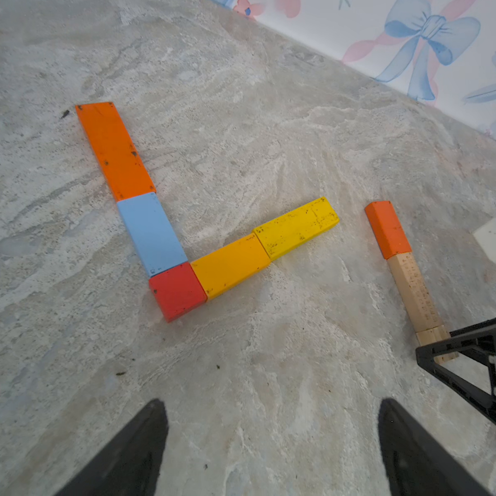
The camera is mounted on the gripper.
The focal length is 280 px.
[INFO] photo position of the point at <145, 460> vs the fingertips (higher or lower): Lower
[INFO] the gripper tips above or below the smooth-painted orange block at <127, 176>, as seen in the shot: Below
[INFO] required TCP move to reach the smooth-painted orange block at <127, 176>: Left: 4 in, up: 2 in and forward: 6 in
